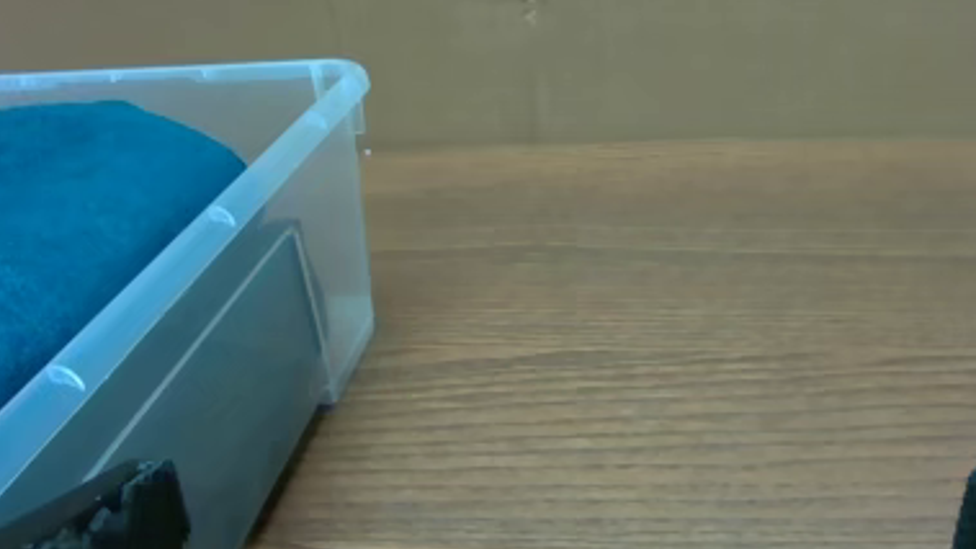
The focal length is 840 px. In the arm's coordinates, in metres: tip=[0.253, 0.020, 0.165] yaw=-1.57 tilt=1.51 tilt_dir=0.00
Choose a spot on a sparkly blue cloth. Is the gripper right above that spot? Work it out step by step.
Sparkly blue cloth: pixel (6, 230)
Spot straight below the gripper: below the picture
Error right in the picture ≈ -0.196 m
Error up in the picture ≈ 0.174 m
Picture right, in the arm's axes = (cos(yaw), sin(yaw)) = (cos(-1.57), sin(-1.57)) = (0.001, -1.000)
Picture up, in the arm's axes = (-sin(yaw), cos(yaw)) = (1.000, 0.001)
Move = error right · picture right + error up · picture up = -0.196 · (0.001, -1.000) + 0.174 · (1.000, 0.001) = (0.174, 0.196) m
Target = tip + move = (0.253, 0.020) + (0.174, 0.196) = (0.427, 0.216) m
Distance to move = √(0.174² + 0.196²) = 0.262 m
Lined up (within 0.02 m)? 0.262 ≥ 0.02, so no
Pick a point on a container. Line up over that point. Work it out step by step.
Container: pixel (191, 382)
Spot straight below the gripper: below the picture
Error right in the picture ≈ -0.129 m
Error up in the picture ≈ 0.141 m
Picture right, in the arm's axes = (cos(yaw), sin(yaw)) = (cos(-1.57), sin(-1.57)) = (0.001, -1.000)
Picture up, in the arm's axes = (-sin(yaw), cos(yaw)) = (1.000, 0.001)
Move = error right · picture right + error up · picture up = -0.129 · (0.001, -1.000) + 0.141 · (1.000, 0.001) = (0.141, 0.129) m
Target = tip + move = (0.253, 0.020) + (0.141, 0.129) = (0.394, 0.149) m
Distance to move = √(0.141² + 0.129²) = 0.191 m
Lined up before moving (within 0.02 m)? 0.191 ≥ 0.02, so no
